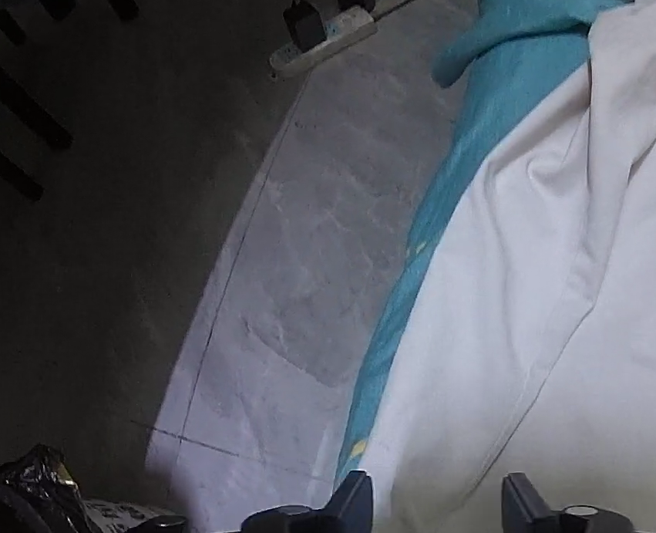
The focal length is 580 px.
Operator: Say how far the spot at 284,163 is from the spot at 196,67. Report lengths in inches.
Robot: I get 11.7 in.
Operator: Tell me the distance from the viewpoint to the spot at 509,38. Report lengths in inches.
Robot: That's 15.0 in.
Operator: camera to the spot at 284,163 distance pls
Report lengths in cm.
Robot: It's about 84.6 cm away.
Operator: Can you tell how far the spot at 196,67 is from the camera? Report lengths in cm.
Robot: Estimated at 97.3 cm.
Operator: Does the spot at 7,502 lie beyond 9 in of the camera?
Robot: yep
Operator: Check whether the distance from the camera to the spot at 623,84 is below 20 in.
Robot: yep
